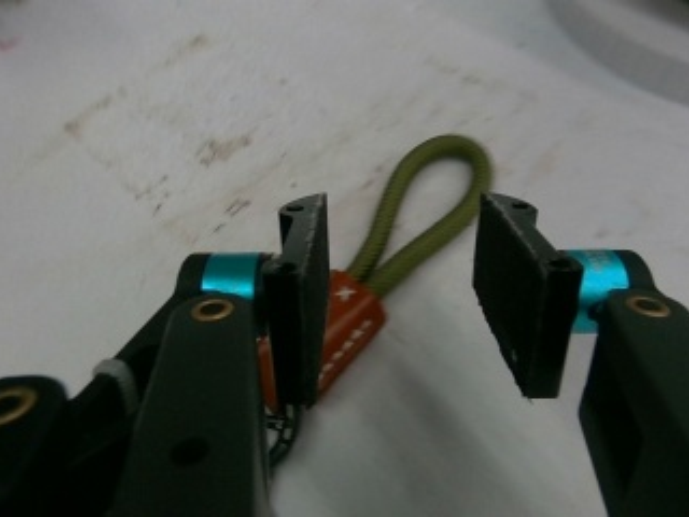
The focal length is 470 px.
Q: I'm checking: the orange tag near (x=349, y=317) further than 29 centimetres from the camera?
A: No.
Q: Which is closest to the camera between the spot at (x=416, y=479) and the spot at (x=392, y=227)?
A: The spot at (x=416, y=479).
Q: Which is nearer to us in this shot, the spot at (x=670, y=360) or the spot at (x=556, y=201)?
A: The spot at (x=670, y=360).
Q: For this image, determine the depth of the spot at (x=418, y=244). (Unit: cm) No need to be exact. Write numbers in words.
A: Fourteen centimetres.
